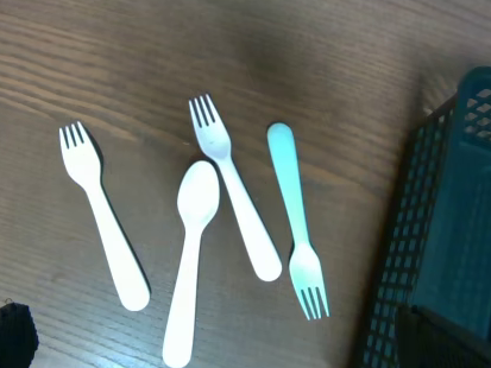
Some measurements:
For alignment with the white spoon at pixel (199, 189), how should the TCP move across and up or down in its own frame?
left by 0.8 centimeters, down by 6.5 centimeters
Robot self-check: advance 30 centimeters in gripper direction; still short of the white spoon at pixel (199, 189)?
no
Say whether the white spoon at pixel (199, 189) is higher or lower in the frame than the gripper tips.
higher
